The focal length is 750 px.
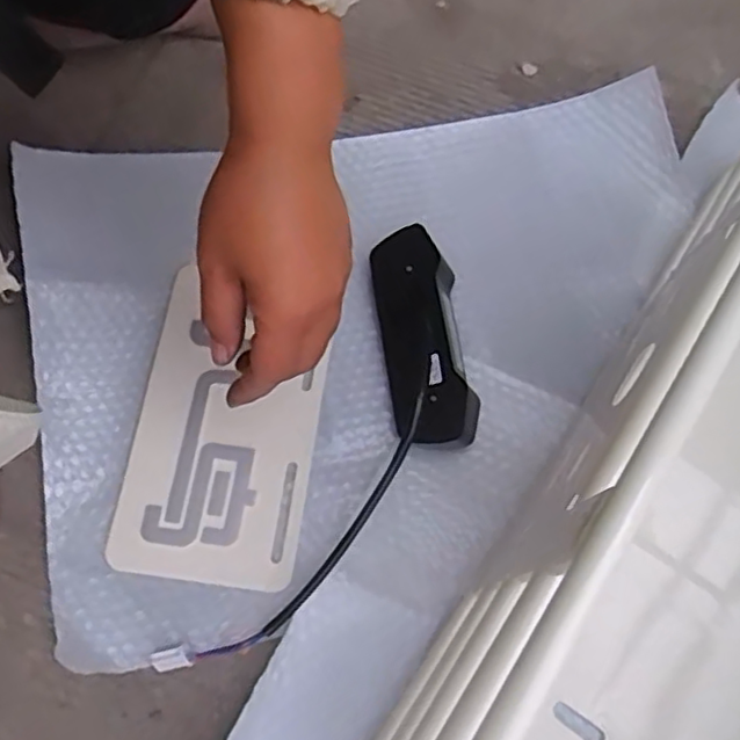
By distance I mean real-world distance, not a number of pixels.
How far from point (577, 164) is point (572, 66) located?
12.1 cm

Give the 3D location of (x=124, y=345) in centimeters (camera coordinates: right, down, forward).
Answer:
(-17.0, -1.7, 52.1)

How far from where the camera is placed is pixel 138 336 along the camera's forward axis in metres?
0.526

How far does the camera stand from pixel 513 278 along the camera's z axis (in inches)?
22.02

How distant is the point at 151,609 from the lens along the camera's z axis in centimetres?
46.4

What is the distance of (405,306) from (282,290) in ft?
0.552

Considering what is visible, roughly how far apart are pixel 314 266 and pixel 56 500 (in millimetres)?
248

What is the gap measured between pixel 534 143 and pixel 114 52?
348mm

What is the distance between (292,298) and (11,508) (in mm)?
265

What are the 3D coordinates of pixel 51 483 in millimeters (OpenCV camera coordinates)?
(-203, 72, 479)

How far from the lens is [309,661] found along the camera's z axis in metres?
0.452

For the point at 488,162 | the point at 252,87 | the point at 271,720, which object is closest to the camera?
the point at 252,87

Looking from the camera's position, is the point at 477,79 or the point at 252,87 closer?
the point at 252,87

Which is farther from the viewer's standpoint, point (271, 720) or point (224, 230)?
point (271, 720)

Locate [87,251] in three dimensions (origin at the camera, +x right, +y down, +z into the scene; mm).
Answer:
(-197, -83, 524)

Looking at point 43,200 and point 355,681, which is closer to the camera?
point 355,681

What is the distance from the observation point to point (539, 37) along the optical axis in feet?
2.137

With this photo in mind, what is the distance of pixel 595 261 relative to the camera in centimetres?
56.4

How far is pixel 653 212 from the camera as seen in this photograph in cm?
58.3

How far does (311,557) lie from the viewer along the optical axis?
0.477 meters

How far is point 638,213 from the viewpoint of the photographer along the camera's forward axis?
57.3 cm

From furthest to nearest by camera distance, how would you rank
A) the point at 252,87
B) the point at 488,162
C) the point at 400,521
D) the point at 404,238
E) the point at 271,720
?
the point at 488,162 → the point at 404,238 → the point at 400,521 → the point at 271,720 → the point at 252,87

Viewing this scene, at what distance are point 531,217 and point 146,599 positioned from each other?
386 mm
